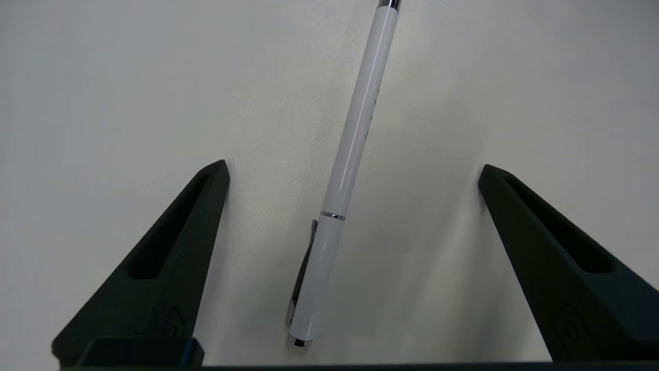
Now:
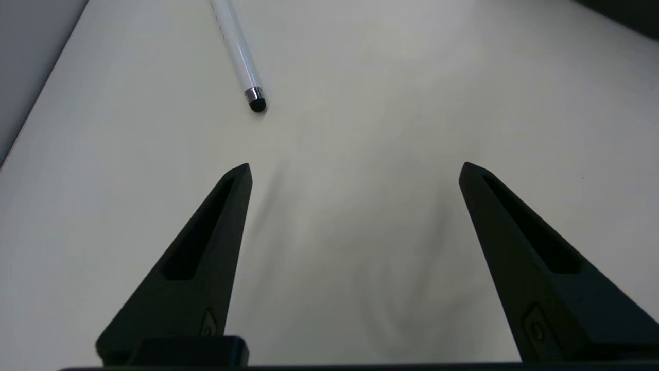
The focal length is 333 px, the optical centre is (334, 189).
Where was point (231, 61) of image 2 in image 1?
out of view
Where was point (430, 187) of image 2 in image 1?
[457, 160]
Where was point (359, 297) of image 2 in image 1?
[365, 298]
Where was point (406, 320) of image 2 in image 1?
[424, 327]
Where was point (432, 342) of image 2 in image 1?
[455, 354]
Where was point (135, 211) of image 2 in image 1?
[59, 180]
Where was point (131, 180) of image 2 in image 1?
[54, 138]
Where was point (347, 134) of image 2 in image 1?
[354, 88]
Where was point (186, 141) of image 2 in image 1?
[134, 87]
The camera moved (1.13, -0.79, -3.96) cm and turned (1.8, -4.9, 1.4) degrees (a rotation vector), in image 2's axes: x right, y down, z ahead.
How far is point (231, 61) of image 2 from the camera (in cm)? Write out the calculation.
Same point in image 1: out of view, so can't triangulate
Estimated depth ≈ 17.6 cm
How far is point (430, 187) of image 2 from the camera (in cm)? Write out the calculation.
Same point in image 1: (457, 160)
Lens distortion: small
Corrected for the turn = (457, 160) rotated by (-1.8, 4.9, -1.4) degrees = (489, 166)
Shift in x = 489 - 430 = 59 px
Pixels from centre = 489 - 334 = 155 px
Depth = (focal length × move right - pixels from centre × move ahead) / shift = (333 × 1.13 - 155 × (-3.96)) / 59 = (376.29 - (-613.8)) / 59 = 990.09 / 59 = 16.8 cm
